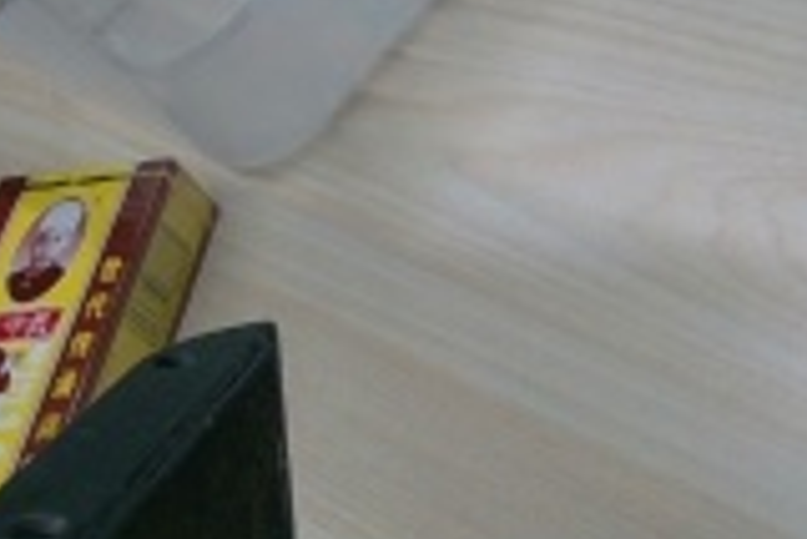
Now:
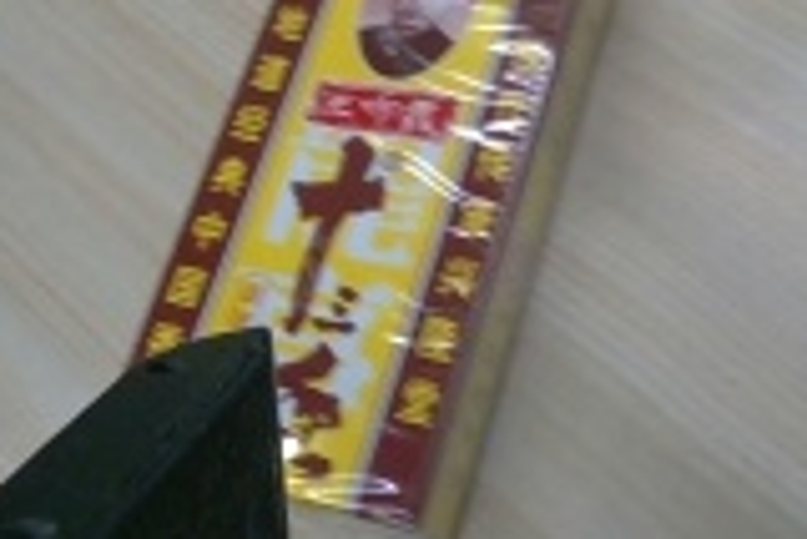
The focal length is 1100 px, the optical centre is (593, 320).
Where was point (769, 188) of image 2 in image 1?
[305, 331]
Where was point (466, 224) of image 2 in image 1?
[58, 390]
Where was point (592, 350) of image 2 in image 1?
hidden
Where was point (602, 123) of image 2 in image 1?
[199, 310]
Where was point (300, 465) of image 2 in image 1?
out of view
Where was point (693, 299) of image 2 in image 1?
hidden
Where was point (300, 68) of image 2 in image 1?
out of view
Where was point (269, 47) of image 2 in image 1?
out of view
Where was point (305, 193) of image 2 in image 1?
out of view
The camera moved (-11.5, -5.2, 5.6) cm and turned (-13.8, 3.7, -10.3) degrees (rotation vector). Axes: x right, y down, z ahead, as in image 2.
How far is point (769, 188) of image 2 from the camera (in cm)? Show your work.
In image 1: (305, 331)
Lens distortion: small
With the camera's turn undone = (305, 331) rotated by (13.8, -3.7, 10.3) degrees = (244, -2)
Disparity in x = 244 - 769 = -525 px
Pixels from centre = 244 - 593 = -349 px
Depth = (focal length * move right - pixels from centre * move ahead) / disparity = (1100 * (-11.5) - (-349) * 5.6) / (-525) = (-12650 - (-1954.4)) / (-525) = -10695.6 / (-525) = 20.4 cm
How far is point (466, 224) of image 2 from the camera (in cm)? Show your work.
In image 1: (58, 390)
Lens distortion: small
With the camera's turn undone = (58, 390) rotated by (13.8, -3.7, 10.3) degrees = (-27, 11)
Disparity in x = -27 - 466 = -493 px
Pixels from centre = -27 - 593 = -620 px
Depth = (focal length * move right - pixels from centre * move ahead) / disparity = (1100 * (-11.5) - (-620) * 5.6) / (-493) = (-12650 - (-3472)) / (-493) = -9178 / (-493) = 18.6 cm
